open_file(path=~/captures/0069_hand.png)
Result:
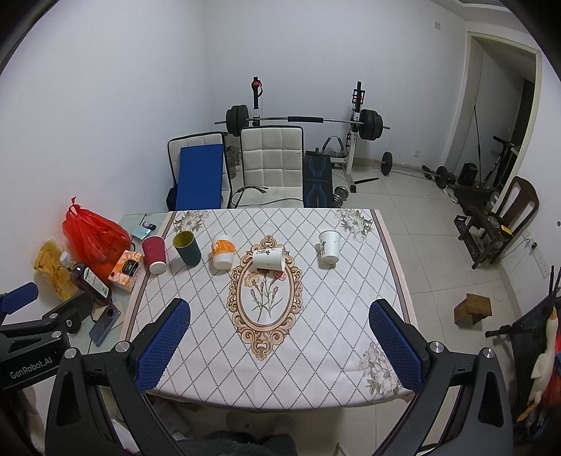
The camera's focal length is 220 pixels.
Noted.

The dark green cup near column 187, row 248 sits 61.8 cm from the camera.
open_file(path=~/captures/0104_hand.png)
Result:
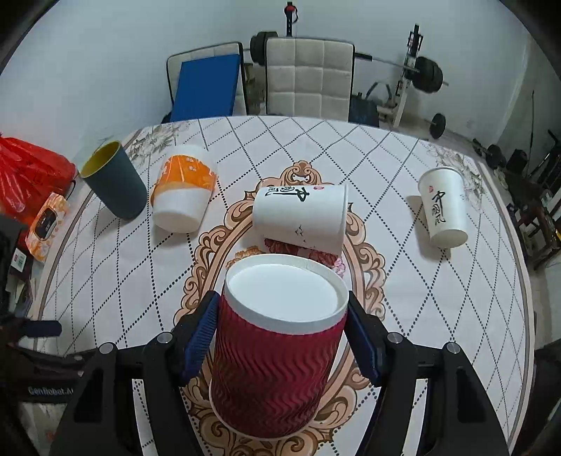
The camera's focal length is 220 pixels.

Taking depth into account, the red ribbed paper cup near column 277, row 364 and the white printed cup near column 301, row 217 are 13.5 cm apart.
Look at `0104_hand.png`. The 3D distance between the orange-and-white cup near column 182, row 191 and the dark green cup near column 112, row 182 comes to 11.3 cm.
